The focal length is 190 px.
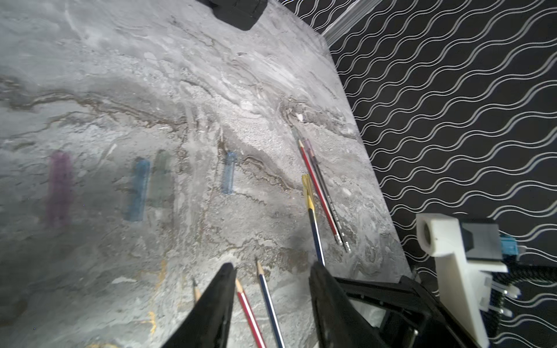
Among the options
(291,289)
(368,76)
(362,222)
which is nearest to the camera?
(291,289)

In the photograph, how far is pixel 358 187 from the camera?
44.9 centimetres

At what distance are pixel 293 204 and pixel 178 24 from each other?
10.48 inches

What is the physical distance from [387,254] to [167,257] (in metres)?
0.462

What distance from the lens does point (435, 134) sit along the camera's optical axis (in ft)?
1.621

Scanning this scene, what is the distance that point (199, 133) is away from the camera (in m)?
0.215

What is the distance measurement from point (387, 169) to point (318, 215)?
0.378 metres

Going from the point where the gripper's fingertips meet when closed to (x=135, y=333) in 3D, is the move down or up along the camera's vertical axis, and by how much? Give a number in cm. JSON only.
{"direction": "down", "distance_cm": 5.7}

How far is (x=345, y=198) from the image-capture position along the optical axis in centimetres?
39.4

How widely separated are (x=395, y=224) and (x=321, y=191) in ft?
1.256

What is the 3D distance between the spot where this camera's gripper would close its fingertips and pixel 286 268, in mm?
158

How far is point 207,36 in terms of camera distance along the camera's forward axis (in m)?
0.272

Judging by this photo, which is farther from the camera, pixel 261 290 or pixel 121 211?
pixel 261 290

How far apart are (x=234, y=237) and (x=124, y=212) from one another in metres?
0.099

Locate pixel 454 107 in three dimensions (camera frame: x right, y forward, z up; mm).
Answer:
(433, 467, 130)

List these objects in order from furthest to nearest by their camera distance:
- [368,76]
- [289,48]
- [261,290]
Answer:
[368,76], [289,48], [261,290]

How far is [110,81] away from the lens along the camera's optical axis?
17.1 cm

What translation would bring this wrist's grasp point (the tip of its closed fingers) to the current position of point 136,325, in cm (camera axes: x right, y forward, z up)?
(-9.5, 3.9, -5.4)

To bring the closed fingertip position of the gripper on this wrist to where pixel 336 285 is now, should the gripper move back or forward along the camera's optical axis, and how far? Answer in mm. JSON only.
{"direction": "back", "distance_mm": 20}

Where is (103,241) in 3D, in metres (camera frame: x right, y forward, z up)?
(-0.119, 0.136, -0.050)

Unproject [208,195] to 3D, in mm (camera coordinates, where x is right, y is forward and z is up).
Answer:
(-67, 199, -29)

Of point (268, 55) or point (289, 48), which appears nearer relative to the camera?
point (268, 55)

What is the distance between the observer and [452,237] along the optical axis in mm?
172

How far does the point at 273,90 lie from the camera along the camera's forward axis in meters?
0.342

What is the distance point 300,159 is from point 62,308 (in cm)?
28.7

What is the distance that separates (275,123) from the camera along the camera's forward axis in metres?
0.314

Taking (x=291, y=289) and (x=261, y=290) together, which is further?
(x=291, y=289)
